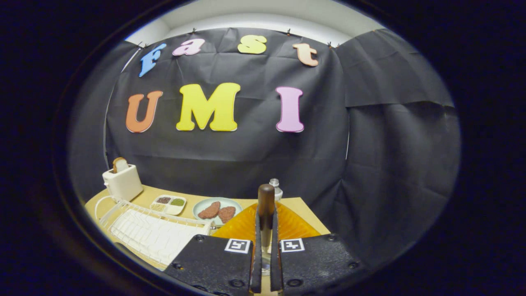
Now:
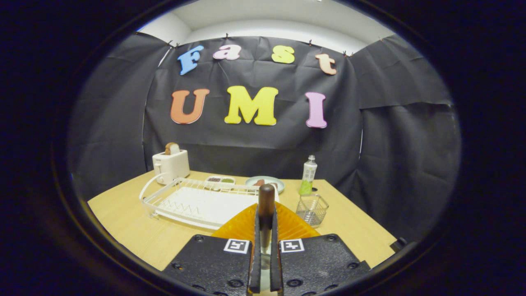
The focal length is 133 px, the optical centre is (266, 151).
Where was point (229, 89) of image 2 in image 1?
[182, 89]
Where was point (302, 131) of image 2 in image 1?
[272, 137]
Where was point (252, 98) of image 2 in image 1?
[207, 97]
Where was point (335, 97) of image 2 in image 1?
[315, 93]
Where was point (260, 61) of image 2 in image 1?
[223, 53]
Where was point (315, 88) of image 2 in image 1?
[290, 82]
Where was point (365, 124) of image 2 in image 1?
[353, 125]
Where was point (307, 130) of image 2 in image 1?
[278, 135]
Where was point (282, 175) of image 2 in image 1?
[247, 193]
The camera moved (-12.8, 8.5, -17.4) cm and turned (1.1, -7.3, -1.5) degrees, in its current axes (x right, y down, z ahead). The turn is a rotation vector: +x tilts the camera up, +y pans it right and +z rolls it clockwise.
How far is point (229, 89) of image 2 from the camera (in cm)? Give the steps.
Same point in image 1: (182, 89)
Lens distortion: too large to triangulate
Depth ≈ 77.9 cm
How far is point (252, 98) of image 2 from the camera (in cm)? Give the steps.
Same point in image 1: (207, 97)
Lens distortion: too large to triangulate
Depth ≈ 80.1 cm
